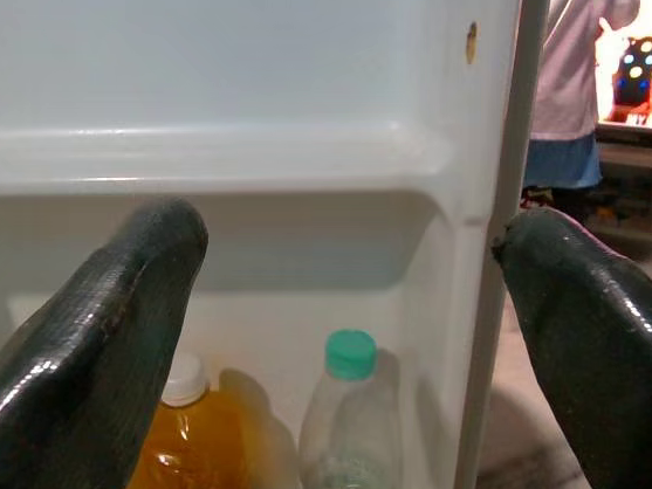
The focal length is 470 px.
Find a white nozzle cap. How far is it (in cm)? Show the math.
Position in the image: (186, 384)
Endpoints: (180, 406), (195, 356)
Size in pixels = √((195 - 180)² + (406 - 356)²) = 52 px
Actual size ≈ 2.9 cm
Depth = focal length · actual size / size in pixels = 470 · 2.9 / 52 = 26.2 cm
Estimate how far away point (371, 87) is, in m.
0.224
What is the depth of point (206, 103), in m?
0.227
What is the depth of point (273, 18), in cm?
21.0
